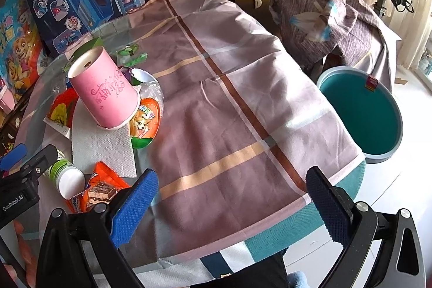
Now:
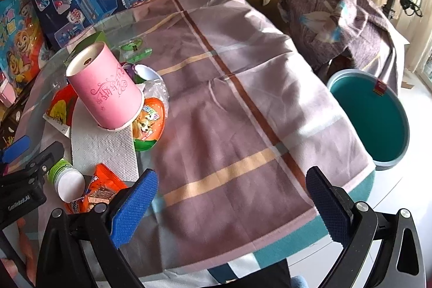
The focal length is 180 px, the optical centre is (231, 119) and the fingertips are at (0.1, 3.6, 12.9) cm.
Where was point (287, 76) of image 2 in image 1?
[275, 74]
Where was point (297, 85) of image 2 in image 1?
[284, 82]
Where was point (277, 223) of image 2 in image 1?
[267, 212]
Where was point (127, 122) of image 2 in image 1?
[124, 121]
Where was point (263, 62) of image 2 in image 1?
[252, 62]
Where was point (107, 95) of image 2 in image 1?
[106, 95]
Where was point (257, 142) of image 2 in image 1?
[247, 137]
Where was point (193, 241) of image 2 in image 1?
[187, 231]
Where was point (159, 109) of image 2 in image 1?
[155, 109]
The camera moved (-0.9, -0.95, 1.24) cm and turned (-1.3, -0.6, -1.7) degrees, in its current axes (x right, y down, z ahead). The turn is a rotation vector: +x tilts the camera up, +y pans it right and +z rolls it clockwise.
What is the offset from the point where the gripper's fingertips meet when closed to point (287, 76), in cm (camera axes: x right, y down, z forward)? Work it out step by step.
Match in image 1: (275, 74)
Lens distortion: small
Corrected for the turn = (275, 74) rotated by (1.3, 0.6, 1.7) degrees = (279, 71)
Shift in x = 279 - 287 = -8 px, too small to triangulate
Estimated depth ≈ 22.9 cm
Right of the camera ≈ 7.5 cm
Down from the camera ≈ -5.7 cm
Offset = (right, down, depth) - fingertips = (7.5, -5.7, 22.9) - (0.1, 3.6, 12.9) = (7.4, -9.3, 10.0) cm
Between the fingers? no
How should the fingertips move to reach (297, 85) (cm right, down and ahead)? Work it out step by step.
Match in image 1: (284, 82)
Lens distortion: small
Corrected for the turn = (284, 82) rotated by (1.3, 0.6, 1.7) degrees = (287, 79)
Shift in x = 287 - 297 = -10 px
Pixels from centre = 287 - 231 = 56 px
Depth = (focal length * move right - pixels from centre * move ahead) / shift = (180 * (-0.9) - 56 * 1.24) / (-10) = (-162 - 69.44) / (-10) = -231.44 / (-10) = 23.1 cm
Right of the camera ≈ 8.9 cm
Down from the camera ≈ -4.5 cm
Offset = (right, down, depth) - fingertips = (8.9, -4.5, 23.1) - (0.1, 3.6, 12.9) = (8.8, -8.1, 10.2) cm
Between the fingers? no
